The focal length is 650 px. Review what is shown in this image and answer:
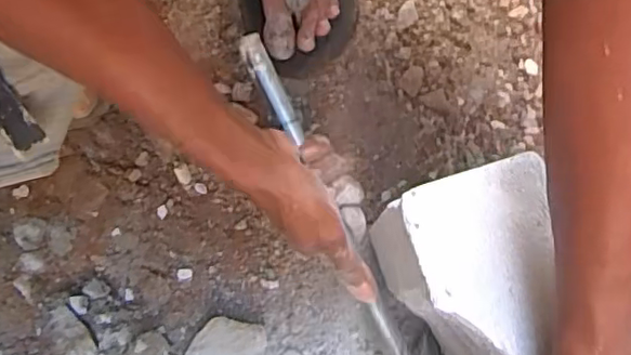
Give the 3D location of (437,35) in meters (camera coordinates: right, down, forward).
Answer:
(0.119, -0.138, 0.662)

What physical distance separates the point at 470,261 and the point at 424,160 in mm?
221

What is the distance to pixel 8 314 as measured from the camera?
2.008 feet

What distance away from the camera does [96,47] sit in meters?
0.385

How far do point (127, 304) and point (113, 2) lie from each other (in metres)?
0.332

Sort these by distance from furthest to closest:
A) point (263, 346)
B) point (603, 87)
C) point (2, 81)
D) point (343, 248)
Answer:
point (263, 346) > point (343, 248) > point (2, 81) > point (603, 87)

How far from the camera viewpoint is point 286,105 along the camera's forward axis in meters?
0.517

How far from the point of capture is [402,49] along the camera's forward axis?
65.6 cm

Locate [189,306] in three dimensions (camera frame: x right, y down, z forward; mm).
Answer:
(-122, 126, 618)

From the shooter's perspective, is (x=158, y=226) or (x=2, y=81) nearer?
(x=2, y=81)

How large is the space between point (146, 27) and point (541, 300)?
0.978ft

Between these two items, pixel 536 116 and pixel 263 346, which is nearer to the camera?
pixel 263 346

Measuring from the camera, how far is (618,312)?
1.099ft

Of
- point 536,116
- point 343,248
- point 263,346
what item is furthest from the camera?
point 536,116

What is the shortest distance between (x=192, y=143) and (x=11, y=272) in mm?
324

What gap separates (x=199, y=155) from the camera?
1.421 ft

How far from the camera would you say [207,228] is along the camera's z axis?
2.101ft

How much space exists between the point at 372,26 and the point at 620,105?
40.0 cm

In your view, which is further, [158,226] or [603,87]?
[158,226]

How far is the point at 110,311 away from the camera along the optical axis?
2.028 feet

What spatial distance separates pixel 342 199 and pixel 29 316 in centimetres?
33.5

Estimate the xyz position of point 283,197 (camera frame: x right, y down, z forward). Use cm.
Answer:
(-2.3, 1.5, 46.0)

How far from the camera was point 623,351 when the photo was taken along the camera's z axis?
1.137 feet
